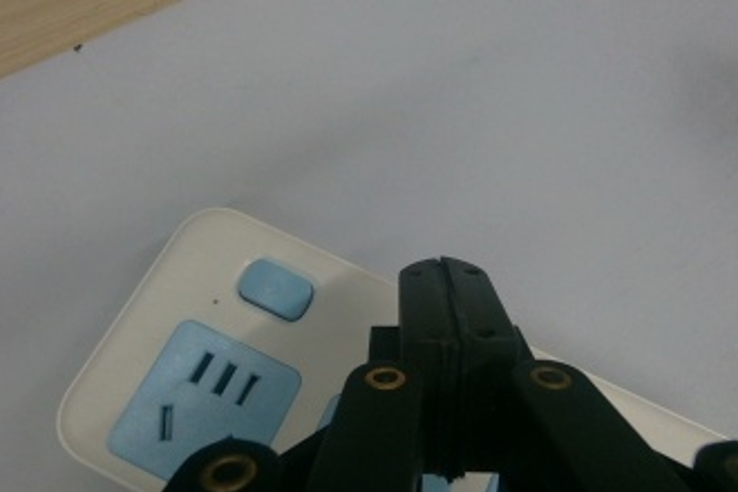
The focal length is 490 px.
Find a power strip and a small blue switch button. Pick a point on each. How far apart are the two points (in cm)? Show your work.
Power strip: pixel (226, 354), depth ~ 11.8 cm
Small blue switch button: pixel (276, 289), depth ~ 12.4 cm
Difference across the image ~ 1.9 cm
Depth difference = 12.4 - 11.8 = 0.6 cm
Straight-line distance = sqrt(difference across the image**2 + depth difference**2) = sqrt(1.9**2 + 0.6**2) = 2.0 cm
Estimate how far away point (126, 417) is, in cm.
11.1
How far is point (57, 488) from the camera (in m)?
0.131
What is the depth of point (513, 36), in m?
0.199
